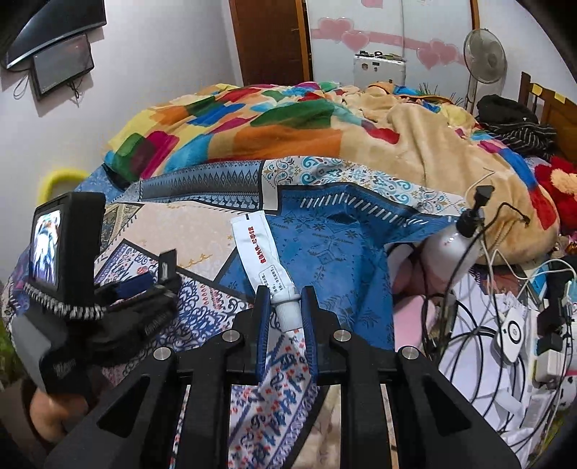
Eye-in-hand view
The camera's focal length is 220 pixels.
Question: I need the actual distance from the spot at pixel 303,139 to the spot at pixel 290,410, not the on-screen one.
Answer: approximately 344 millimetres

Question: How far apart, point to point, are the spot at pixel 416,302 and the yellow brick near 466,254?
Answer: no yellow brick in view

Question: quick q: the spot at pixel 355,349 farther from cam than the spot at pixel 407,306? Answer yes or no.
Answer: no

